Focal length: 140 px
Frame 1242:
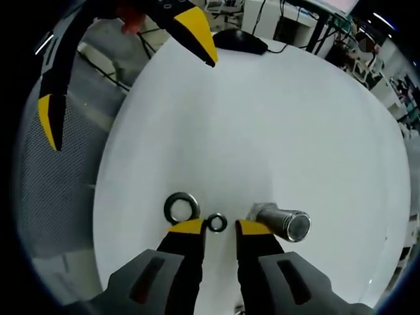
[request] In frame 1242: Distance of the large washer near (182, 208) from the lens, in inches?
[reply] 5.0
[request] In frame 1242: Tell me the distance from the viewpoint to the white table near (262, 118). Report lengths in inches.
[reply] 6.1
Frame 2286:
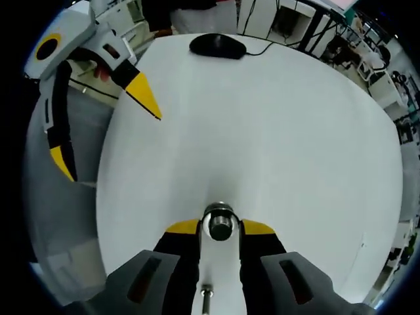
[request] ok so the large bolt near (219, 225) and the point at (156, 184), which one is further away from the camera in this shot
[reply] point at (156, 184)
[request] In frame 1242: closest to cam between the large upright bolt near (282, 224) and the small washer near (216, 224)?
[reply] large upright bolt
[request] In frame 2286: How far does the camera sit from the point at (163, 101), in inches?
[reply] 7.8
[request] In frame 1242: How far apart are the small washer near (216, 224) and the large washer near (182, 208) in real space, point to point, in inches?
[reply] 1.4
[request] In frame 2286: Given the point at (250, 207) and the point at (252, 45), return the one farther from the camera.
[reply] point at (252, 45)
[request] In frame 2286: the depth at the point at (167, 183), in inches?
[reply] 6.9
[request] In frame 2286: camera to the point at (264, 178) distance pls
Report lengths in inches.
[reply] 6.9
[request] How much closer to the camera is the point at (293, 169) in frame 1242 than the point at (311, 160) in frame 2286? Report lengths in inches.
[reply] 1.7
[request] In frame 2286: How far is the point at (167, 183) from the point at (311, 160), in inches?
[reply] 8.5
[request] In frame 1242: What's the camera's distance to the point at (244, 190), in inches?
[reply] 5.2
